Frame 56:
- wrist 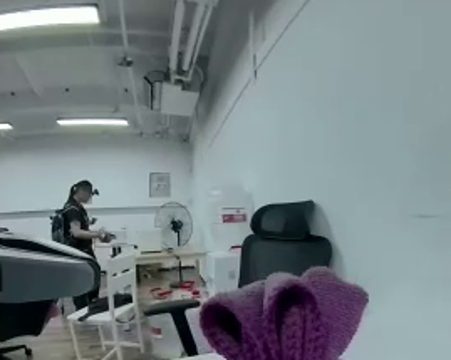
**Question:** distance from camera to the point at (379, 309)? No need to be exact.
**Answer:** 0.6 metres

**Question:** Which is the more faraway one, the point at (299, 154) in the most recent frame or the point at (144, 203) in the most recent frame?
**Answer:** The point at (144, 203) in the most recent frame

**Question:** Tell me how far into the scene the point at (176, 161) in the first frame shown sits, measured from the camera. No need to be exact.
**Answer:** 4.7 metres

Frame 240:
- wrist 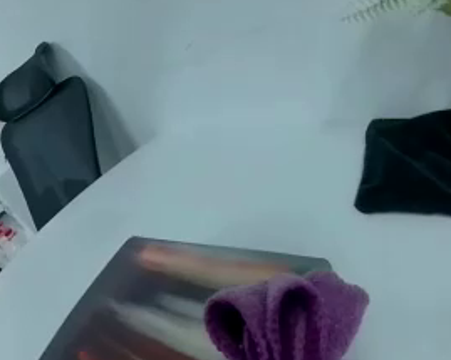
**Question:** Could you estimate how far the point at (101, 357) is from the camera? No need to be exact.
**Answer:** 0.2 metres

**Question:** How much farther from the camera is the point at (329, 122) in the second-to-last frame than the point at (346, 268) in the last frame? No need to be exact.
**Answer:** 0.7 metres

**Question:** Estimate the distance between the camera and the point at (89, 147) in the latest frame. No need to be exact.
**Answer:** 0.8 metres

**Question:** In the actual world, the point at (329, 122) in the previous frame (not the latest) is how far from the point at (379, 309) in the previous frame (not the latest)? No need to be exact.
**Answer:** 0.7 metres

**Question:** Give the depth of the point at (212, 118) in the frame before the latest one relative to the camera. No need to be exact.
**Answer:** 3.1 metres

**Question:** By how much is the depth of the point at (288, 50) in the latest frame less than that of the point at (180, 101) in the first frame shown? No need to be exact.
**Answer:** 3.1 metres

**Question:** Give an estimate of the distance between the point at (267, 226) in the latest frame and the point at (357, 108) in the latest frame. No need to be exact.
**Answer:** 0.3 metres

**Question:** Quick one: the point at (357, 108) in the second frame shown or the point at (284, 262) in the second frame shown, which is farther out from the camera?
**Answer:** The point at (357, 108) in the second frame shown

